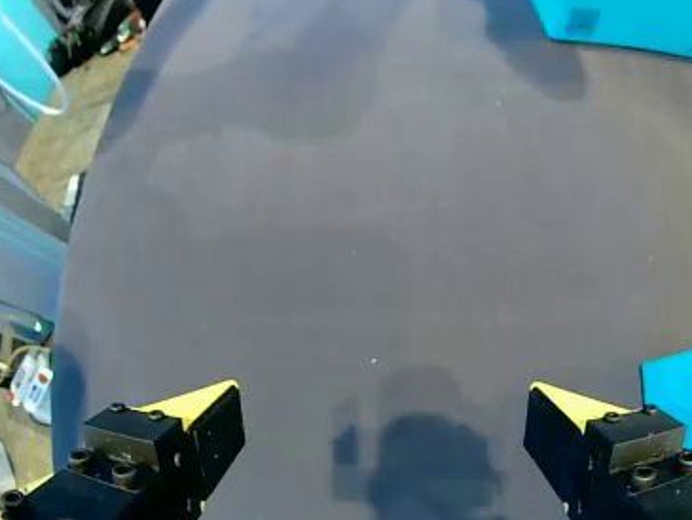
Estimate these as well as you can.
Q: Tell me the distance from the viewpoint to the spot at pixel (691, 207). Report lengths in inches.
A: 12.3
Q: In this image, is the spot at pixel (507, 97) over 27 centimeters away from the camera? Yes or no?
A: yes
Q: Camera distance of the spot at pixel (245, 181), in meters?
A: 0.415
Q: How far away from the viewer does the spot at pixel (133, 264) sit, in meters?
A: 0.407
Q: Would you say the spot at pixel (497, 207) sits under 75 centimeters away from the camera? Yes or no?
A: yes
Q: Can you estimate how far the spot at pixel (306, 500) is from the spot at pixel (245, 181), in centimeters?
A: 32.0
